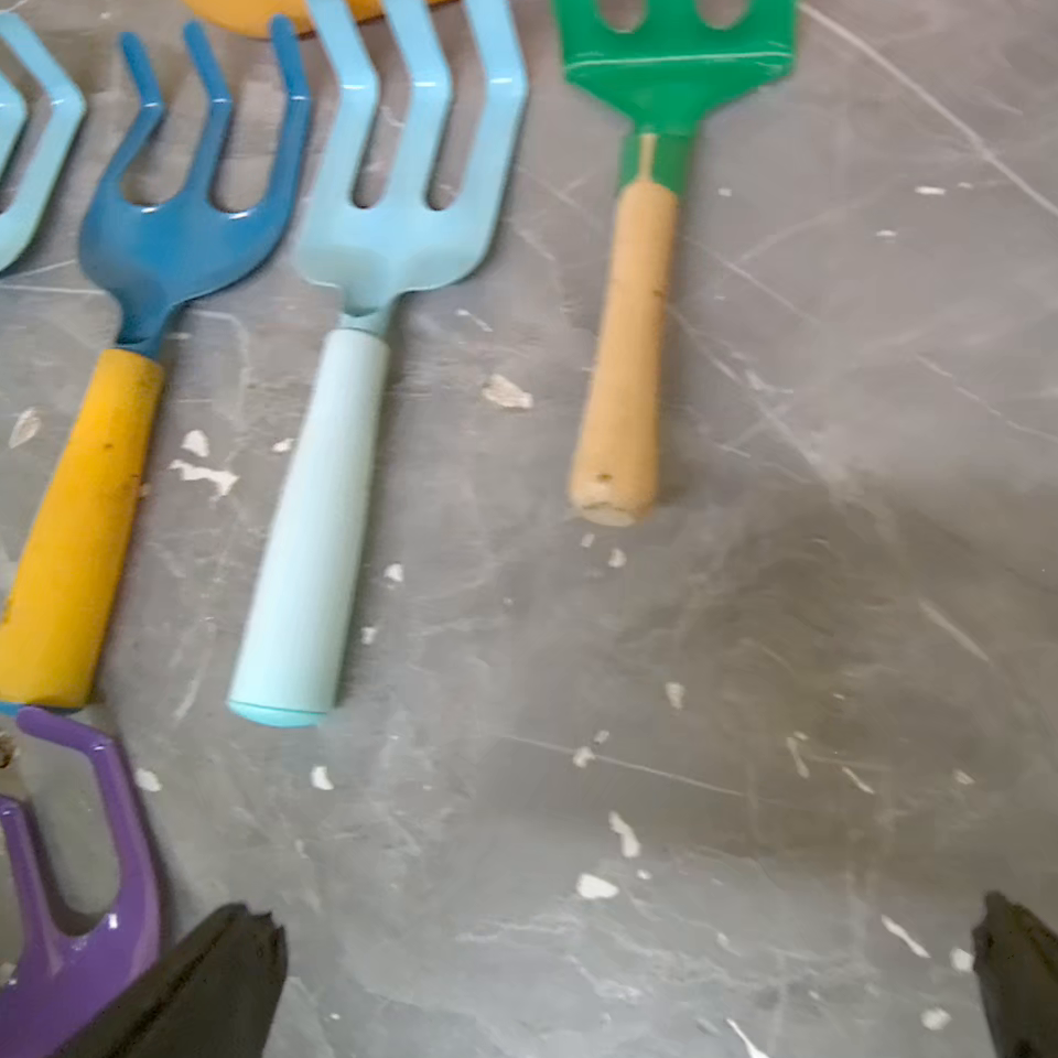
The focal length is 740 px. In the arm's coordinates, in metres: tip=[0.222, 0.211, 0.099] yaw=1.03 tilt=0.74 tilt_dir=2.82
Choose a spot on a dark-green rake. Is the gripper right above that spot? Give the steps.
Dark-green rake: pixel (650, 197)
Going straight down, the gripper lands at: (676, 839)
Error right in the picture ≈ -0.002 m
Error up in the picture ≈ 0.160 m
Picture right, in the arm's axes = (cos(yaw), sin(yaw)) = (cos(1.03), sin(1.03)) = (0.515, 0.857)
Picture up, in the arm's axes = (-sin(yaw), cos(yaw)) = (-0.857, 0.515)
Move = error right × picture right + error up × picture up = -0.002 × (0.515, 0.857) + 0.160 × (-0.857, 0.515) = (-0.138, 0.081) m
Goal = tip + move = (0.222, 0.211) + (-0.138, 0.081) = (0.084, 0.292) m
Length of the move = √((-0.138)² + 0.081²) = 0.160 m
Lined up (within 0.02 m)? 0.160 ≥ 0.02, so no
